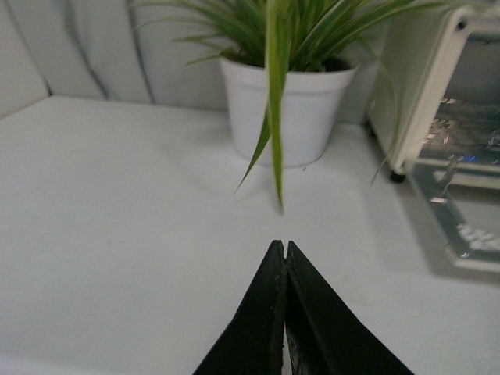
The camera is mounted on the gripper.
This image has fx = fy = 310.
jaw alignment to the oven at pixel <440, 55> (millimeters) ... 174 to the right, then 32 up
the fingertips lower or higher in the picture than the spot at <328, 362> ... higher
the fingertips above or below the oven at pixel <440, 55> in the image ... below
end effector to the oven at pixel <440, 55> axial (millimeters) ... 246
